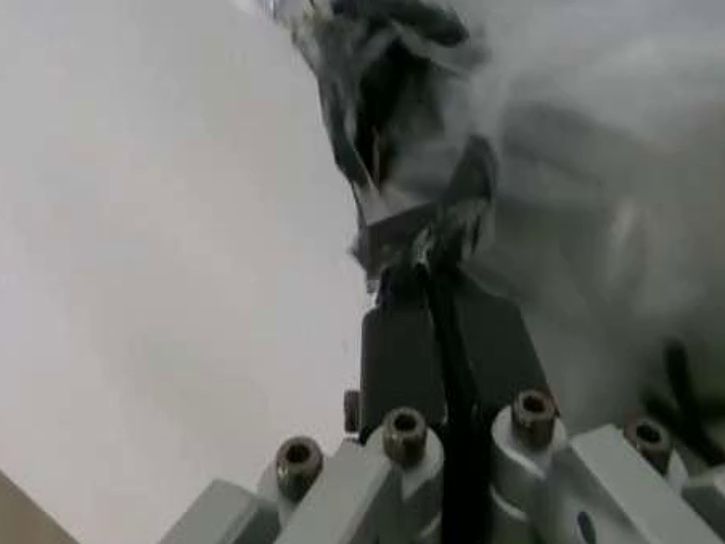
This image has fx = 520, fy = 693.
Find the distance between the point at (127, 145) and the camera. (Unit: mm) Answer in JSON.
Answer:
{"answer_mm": 310}
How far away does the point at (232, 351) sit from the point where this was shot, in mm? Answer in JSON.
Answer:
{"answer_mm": 358}
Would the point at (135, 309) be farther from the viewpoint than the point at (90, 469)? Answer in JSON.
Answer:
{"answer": false}
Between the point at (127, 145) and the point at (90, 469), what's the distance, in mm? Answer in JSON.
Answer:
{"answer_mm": 406}
